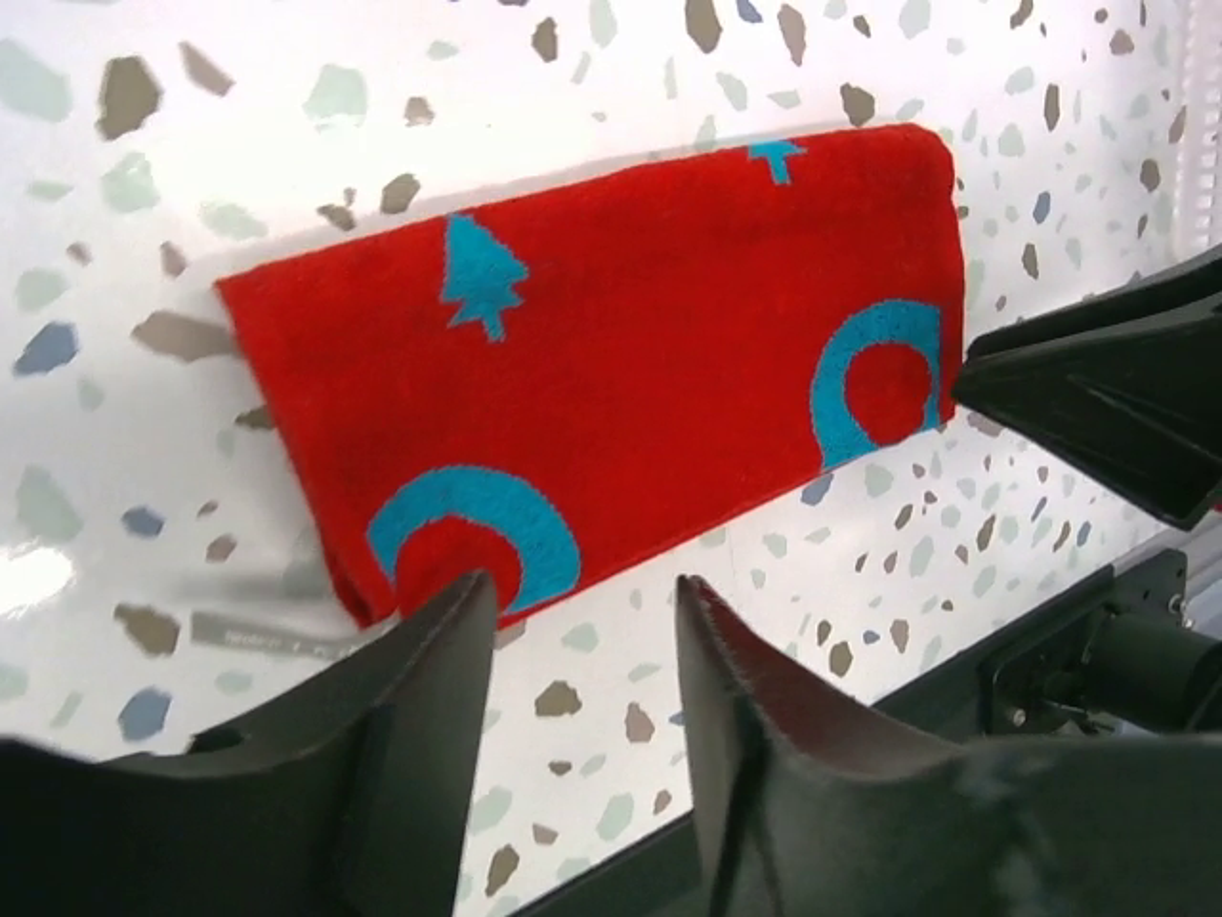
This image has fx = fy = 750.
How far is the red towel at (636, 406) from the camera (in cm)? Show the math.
Real size ≈ 12.3 cm
Edge pixels: (574, 186), (675, 543)
Size in pixels = √((675 - 574)² + (543 - 186)²) = 371 px
Depth = focal length · real size / size in pixels = 750 · 12.3 / 371 = 24.9 cm
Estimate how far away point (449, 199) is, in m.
0.224
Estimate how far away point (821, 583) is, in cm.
33.7
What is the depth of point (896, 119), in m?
0.306
